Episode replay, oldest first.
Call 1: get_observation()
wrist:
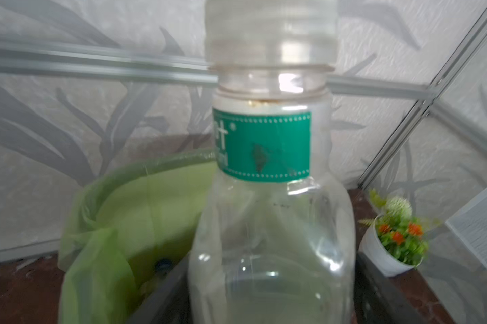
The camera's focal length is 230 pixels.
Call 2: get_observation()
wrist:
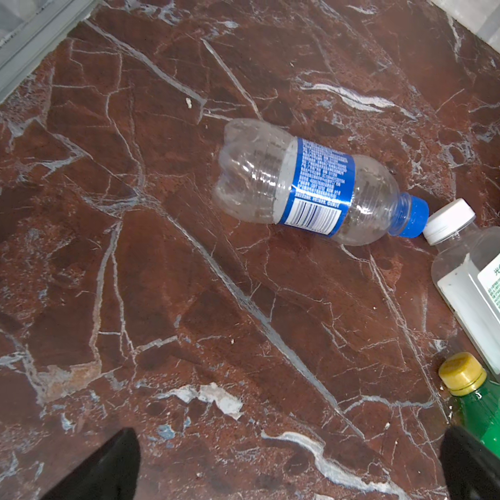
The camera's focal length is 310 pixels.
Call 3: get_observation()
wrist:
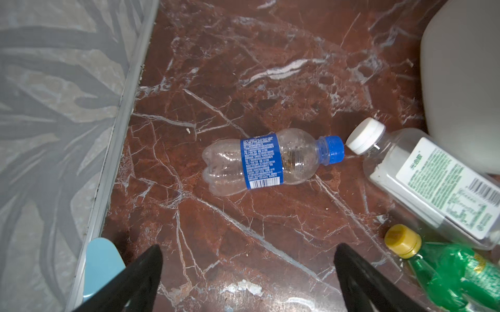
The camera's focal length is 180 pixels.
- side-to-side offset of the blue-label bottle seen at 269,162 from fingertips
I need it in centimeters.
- 2.4 centimetres right
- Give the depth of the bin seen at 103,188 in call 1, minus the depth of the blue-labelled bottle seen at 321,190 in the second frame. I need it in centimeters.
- 5.2 centimetres
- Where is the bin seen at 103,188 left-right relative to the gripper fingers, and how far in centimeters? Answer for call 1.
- 18.7 centimetres left
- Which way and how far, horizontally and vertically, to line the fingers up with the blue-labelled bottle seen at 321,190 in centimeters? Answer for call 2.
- 2.2 centimetres right / 4.3 centimetres up
